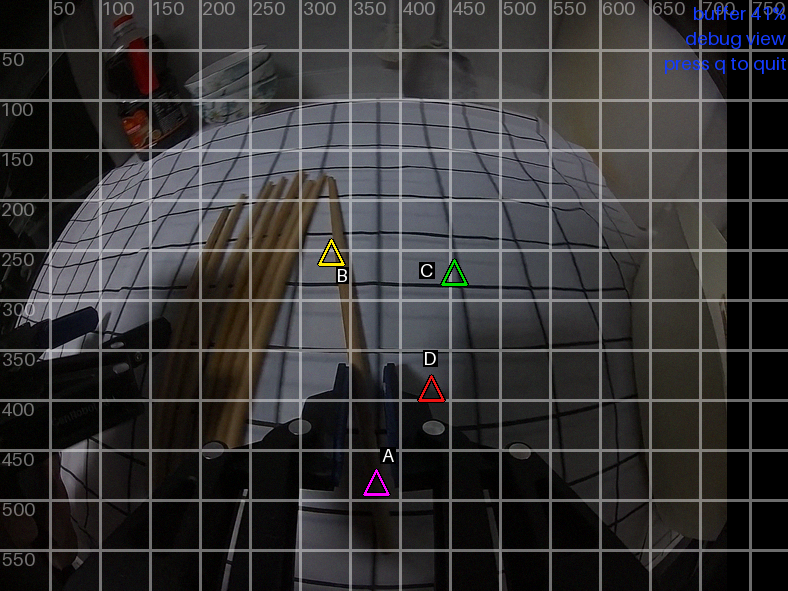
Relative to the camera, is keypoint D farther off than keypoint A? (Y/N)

Y.

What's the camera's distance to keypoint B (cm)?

The depth is 17 centimeters.

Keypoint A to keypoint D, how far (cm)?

About 5 centimeters apart.

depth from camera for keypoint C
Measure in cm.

Estimated at 16 centimeters.

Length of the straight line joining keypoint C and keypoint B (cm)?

Around 7 centimeters.

